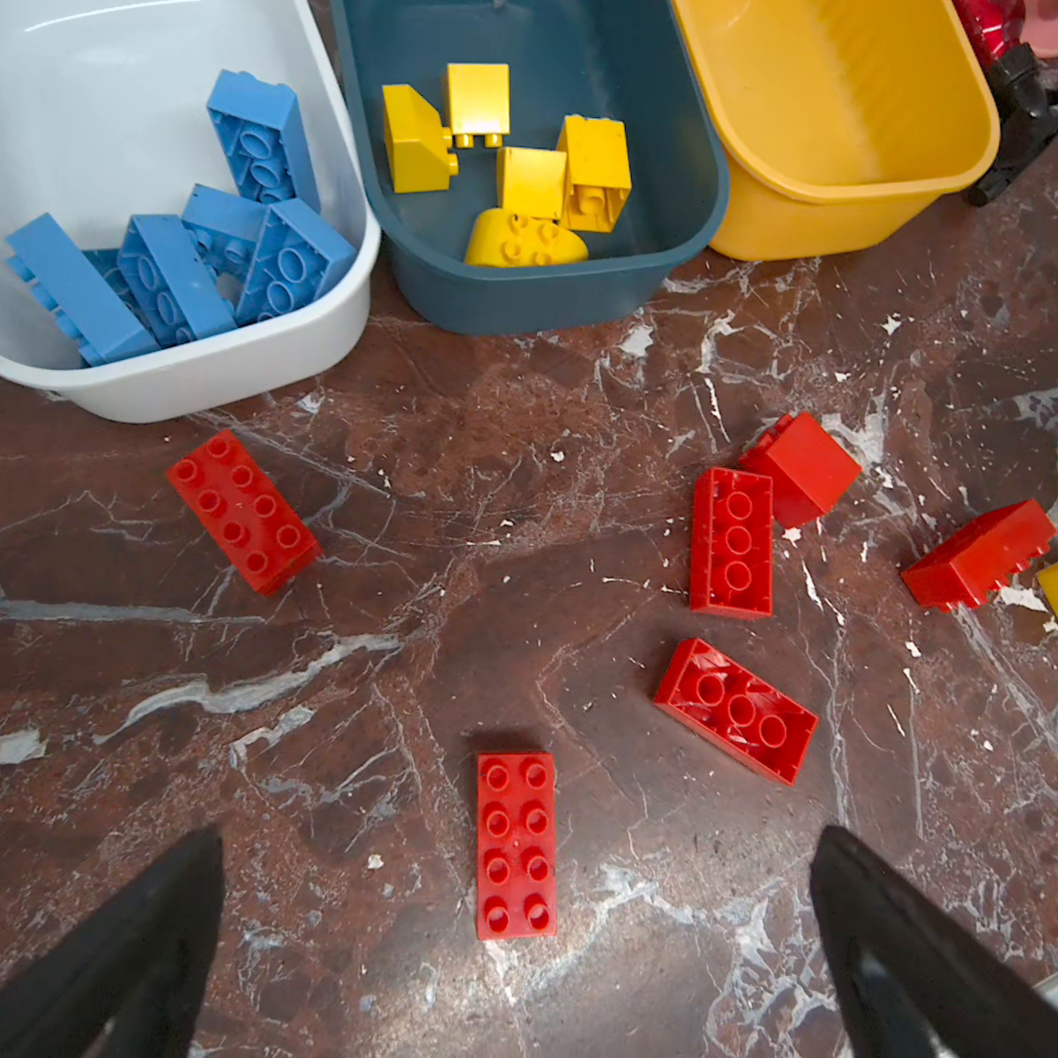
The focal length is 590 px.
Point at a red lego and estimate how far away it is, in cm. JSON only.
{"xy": [716, 696], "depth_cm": 26.2}
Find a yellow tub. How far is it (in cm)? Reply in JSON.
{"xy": [845, 90], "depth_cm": 37.4}
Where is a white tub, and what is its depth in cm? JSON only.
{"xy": [46, 100], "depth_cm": 30.0}
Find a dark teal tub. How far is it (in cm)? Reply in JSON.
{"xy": [599, 60], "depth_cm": 34.7}
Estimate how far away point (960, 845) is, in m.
0.282
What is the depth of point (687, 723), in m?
0.267
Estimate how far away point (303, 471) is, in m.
0.280
